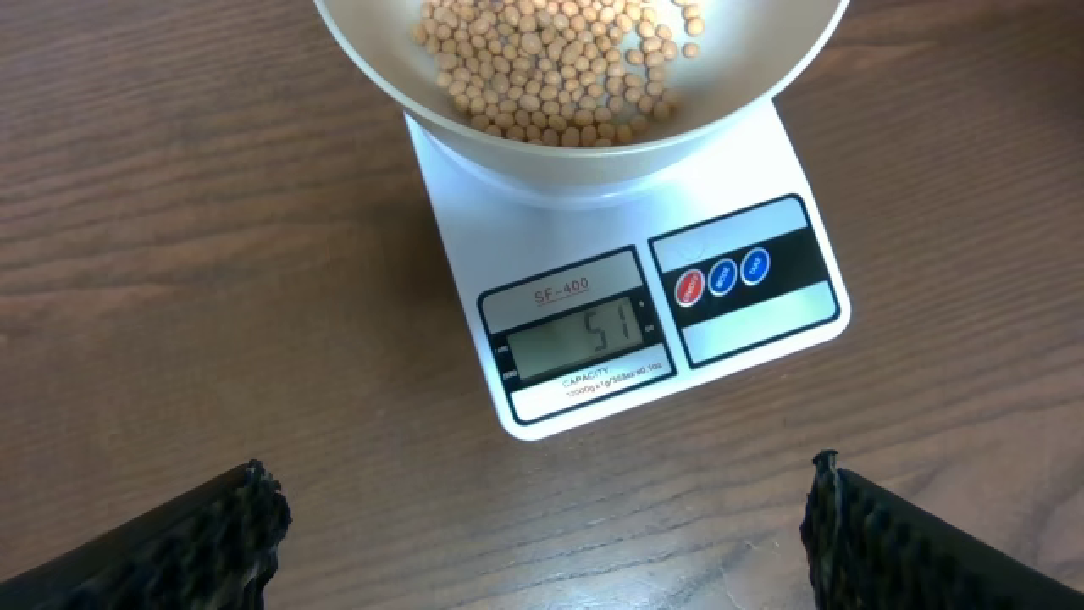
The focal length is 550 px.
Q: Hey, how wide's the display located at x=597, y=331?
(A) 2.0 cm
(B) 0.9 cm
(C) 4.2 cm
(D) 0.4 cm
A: A
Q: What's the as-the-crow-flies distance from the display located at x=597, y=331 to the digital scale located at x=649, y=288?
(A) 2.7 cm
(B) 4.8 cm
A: A
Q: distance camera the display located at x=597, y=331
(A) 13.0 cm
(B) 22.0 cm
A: B
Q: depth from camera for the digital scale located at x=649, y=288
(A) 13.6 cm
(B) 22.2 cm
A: B
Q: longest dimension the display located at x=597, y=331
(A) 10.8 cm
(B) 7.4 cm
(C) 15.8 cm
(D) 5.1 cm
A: D
